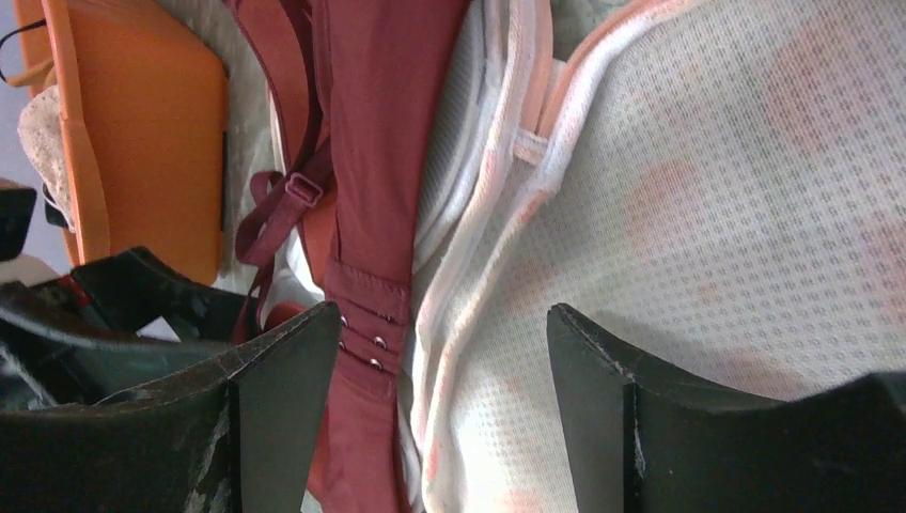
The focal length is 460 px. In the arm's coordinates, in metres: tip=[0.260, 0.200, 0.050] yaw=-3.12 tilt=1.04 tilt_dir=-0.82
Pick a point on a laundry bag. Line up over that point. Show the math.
Laundry bag: pixel (140, 79)
Where the gripper would land: (482, 302)
Error right in the picture ~ -0.273 m
Error up in the picture ~ 0.108 m
Picture right, in the arm's axes = (cos(yaw), sin(yaw)) = (cos(-3.12), sin(-3.12)) = (-1.000, -0.022)
Picture up, in the arm's axes = (-sin(yaw), cos(yaw)) = (0.022, -1.000)
Move = error right * picture right + error up * picture up = -0.273 * (-1.000, -0.022) + 0.108 * (0.022, -1.000) = (0.275, -0.102) m
Goal = tip + move = (0.260, 0.200) + (0.275, -0.102) = (0.535, 0.098) m
Length of the move = sqrt(0.275**2 + (-0.102)**2) = 0.293 m
Lined up before the move (within 0.02 m)? 0.293 >= 0.02, so no
